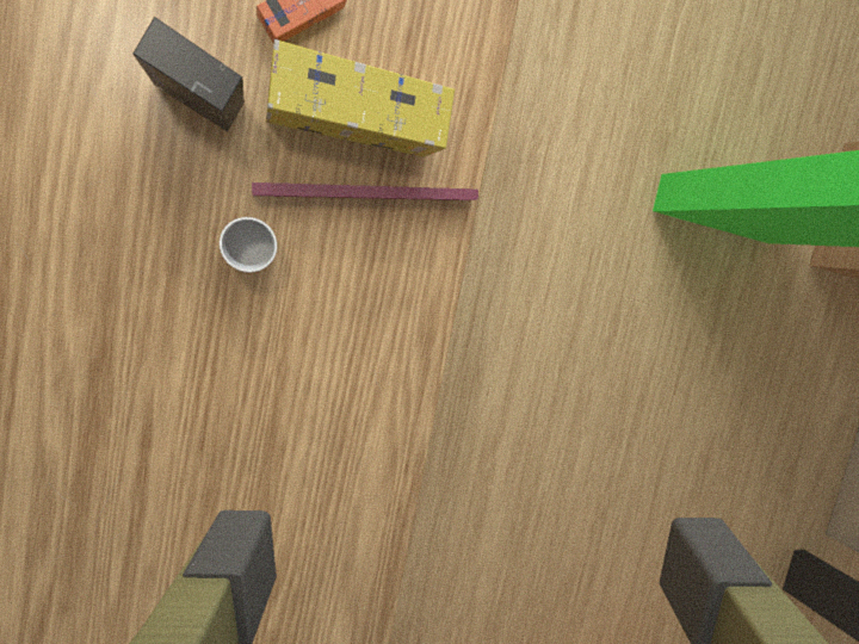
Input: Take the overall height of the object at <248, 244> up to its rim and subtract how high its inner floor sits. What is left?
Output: Approx. 3.8 cm.
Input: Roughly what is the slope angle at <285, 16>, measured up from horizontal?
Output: Approx. 0 degrees.
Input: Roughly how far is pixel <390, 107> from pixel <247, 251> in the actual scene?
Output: Approx. 16.2 cm.
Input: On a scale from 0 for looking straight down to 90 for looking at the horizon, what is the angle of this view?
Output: Approx. 22 degrees.
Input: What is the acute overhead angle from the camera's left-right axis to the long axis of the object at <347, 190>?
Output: Approx. 0 degrees.
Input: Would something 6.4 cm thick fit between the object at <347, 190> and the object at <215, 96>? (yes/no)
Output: No.
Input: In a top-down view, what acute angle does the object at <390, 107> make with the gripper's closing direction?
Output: Approx. 8 degrees.
